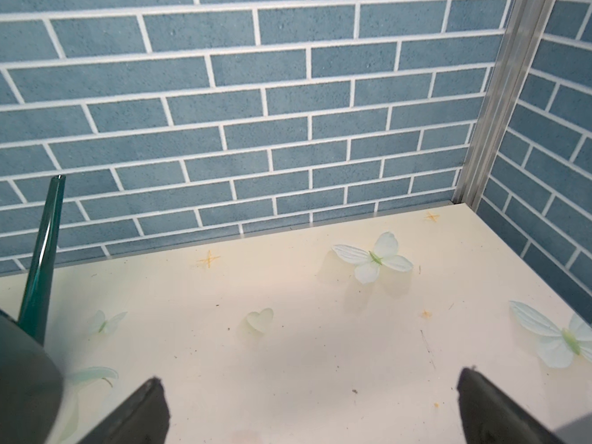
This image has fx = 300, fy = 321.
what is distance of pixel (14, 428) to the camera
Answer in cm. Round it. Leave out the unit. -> 25
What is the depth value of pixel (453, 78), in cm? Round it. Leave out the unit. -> 44
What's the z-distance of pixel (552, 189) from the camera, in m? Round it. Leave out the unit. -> 0.41
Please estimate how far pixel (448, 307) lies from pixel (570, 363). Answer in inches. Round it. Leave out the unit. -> 5
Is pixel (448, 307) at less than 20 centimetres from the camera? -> No.
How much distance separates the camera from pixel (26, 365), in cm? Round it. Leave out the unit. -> 26
